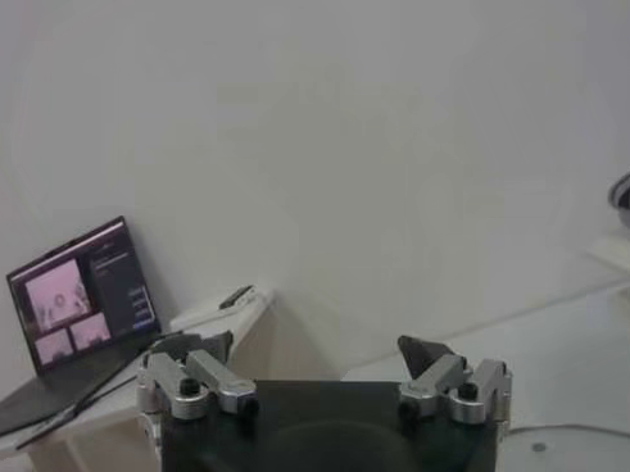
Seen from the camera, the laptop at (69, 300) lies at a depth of 0.886 meters.
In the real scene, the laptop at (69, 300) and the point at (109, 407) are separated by 0.432 meters, point to point.
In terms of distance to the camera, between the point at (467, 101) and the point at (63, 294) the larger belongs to the point at (63, 294).
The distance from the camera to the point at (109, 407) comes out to 0.549 meters.
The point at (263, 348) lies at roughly 0.849 meters from the camera.
